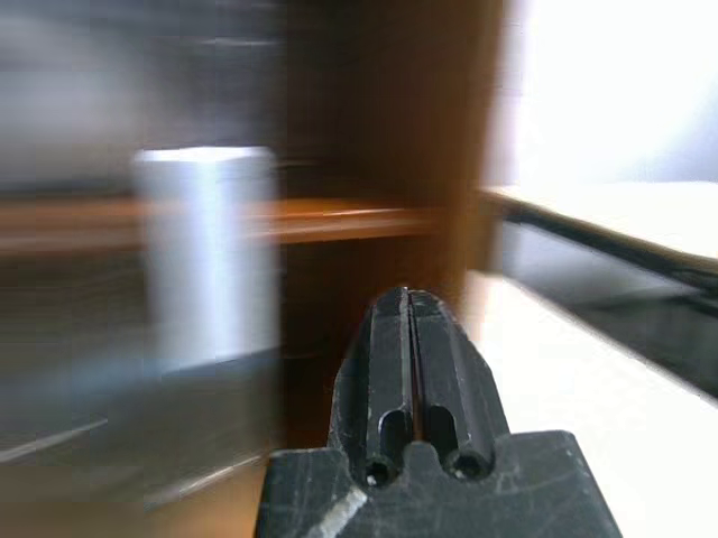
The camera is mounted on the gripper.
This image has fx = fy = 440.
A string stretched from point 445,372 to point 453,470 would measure 16 millimetres.
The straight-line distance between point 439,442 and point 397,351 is 18 millimetres.
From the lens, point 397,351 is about 80 millimetres away.
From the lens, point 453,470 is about 63 millimetres away.
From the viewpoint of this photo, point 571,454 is 61 millimetres away.
